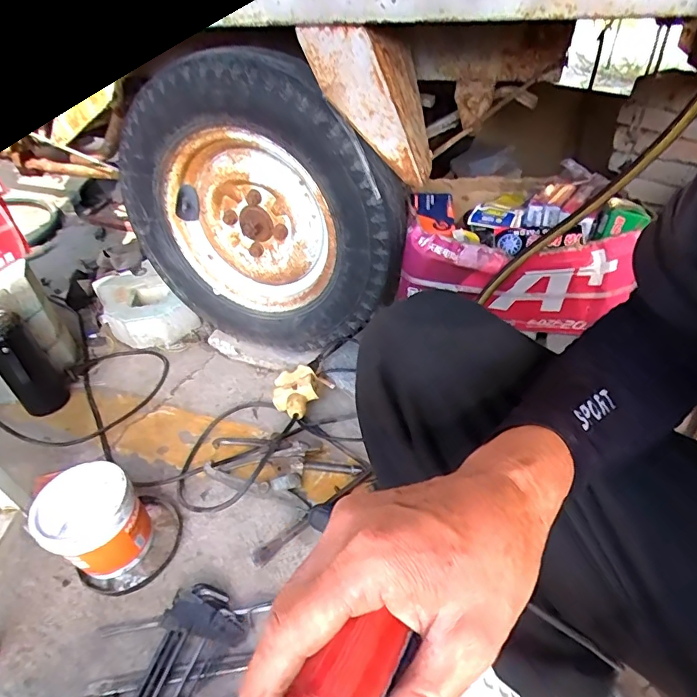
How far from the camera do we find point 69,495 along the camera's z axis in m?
0.636

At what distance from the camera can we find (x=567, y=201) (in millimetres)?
786

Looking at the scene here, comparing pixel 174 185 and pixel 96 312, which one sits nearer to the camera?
pixel 174 185

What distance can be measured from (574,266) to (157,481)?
727 millimetres

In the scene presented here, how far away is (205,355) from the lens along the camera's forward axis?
1.018 meters

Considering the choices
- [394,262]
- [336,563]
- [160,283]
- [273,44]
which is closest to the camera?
[336,563]

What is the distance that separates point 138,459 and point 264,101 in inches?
24.37

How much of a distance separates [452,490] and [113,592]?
634 millimetres

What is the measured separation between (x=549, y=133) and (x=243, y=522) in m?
1.380

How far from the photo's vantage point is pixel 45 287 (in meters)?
1.183

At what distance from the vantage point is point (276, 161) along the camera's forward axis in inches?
31.23

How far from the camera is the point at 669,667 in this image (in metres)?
0.313

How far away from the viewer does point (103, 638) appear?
0.617 m

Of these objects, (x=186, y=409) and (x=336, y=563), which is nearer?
(x=336, y=563)

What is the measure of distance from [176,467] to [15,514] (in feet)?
0.765

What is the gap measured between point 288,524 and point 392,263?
452 millimetres

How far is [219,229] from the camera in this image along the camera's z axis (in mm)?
882

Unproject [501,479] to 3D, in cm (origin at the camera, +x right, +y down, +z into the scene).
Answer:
(7.4, 6.3, 22.9)

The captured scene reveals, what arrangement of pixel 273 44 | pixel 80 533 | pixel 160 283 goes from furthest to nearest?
pixel 160 283, pixel 273 44, pixel 80 533

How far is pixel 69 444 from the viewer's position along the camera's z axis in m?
0.831

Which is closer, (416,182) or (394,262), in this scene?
(416,182)

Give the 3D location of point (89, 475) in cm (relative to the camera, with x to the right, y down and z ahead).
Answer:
(-35.6, 17.5, 65.7)

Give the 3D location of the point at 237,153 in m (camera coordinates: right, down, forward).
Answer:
(-0.188, -0.329, 0.804)
